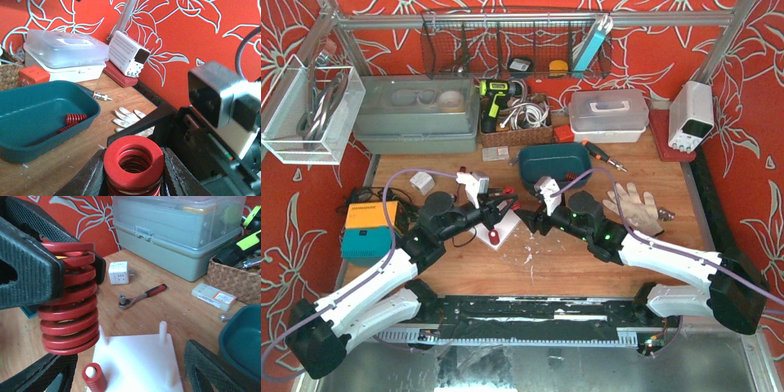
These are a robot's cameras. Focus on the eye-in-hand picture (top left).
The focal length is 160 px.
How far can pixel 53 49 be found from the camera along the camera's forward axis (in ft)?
1.480

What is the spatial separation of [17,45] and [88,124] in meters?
0.397

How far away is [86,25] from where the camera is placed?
2.293ft

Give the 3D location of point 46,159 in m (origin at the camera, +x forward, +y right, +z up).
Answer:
(0.334, -0.184, -0.125)

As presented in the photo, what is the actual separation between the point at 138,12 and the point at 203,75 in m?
0.789

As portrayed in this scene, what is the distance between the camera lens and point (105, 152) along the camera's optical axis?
0.083 m

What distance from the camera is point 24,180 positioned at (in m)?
0.286

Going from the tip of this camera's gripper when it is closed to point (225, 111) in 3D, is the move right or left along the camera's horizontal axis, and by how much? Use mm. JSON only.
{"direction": "right", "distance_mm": 63}

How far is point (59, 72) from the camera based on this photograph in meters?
0.495

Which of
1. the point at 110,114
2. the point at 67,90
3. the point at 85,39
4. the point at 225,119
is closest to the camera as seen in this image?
the point at 225,119

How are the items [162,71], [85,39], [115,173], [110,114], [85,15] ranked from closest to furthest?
[115,173]
[110,114]
[85,39]
[85,15]
[162,71]

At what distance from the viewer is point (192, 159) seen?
15.3cm

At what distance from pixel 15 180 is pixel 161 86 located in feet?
2.182

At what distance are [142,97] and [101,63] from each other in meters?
0.243

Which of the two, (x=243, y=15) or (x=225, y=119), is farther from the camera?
(x=243, y=15)

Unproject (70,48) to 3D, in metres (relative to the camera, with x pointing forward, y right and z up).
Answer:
(0.492, -0.196, 0.159)

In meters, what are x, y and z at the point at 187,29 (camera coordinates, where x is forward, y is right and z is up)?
(0.681, 0.235, 0.305)

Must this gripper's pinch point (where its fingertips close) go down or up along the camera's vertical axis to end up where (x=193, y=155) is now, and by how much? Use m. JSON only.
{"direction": "down", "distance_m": 0.019}

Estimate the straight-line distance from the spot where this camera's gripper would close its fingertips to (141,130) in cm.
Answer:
6.9

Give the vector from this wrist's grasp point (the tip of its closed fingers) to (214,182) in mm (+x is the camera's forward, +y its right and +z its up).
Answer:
(16, 57, -25)

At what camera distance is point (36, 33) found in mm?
478

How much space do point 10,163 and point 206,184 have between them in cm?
34.5

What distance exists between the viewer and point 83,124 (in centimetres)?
37.1

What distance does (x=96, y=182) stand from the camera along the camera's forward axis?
0.205 ft

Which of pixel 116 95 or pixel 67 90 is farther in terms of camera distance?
pixel 116 95

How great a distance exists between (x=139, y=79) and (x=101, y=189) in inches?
31.44

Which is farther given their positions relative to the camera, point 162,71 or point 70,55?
point 162,71
